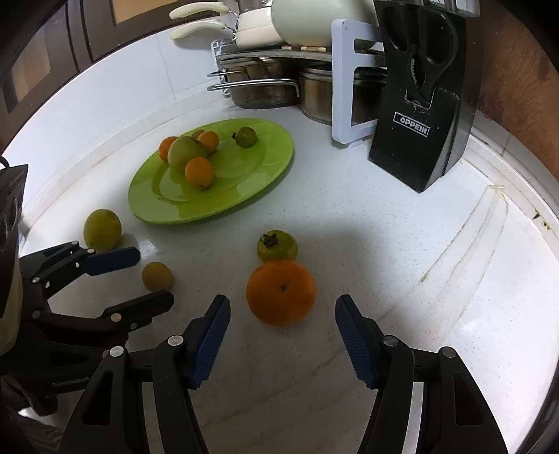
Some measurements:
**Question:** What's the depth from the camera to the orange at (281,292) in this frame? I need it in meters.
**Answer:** Estimated at 0.117 m.

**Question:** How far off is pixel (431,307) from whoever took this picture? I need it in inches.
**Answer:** It's roughly 5.2 in from the lens.

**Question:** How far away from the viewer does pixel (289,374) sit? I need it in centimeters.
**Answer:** Approximately 11.8 cm.

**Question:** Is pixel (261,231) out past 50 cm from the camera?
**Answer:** no

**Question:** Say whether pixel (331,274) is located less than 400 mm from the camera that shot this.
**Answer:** yes

